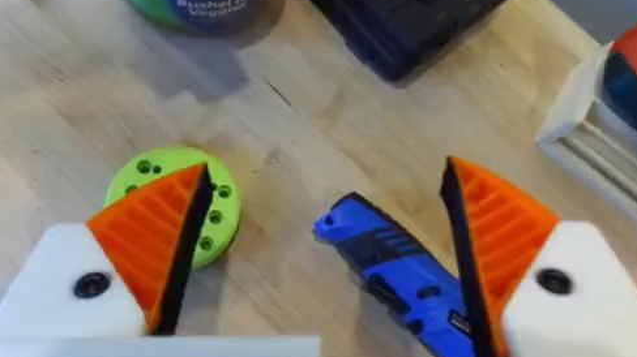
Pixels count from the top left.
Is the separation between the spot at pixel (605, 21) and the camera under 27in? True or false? false
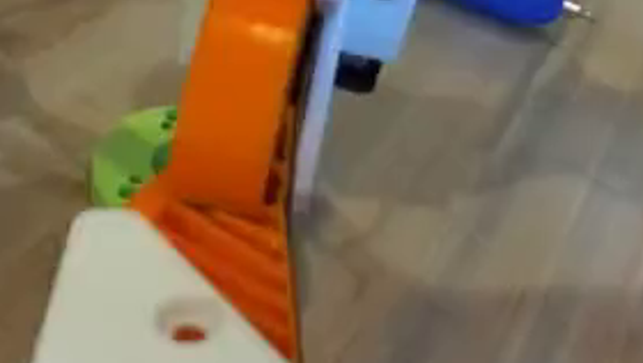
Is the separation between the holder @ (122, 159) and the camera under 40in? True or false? true
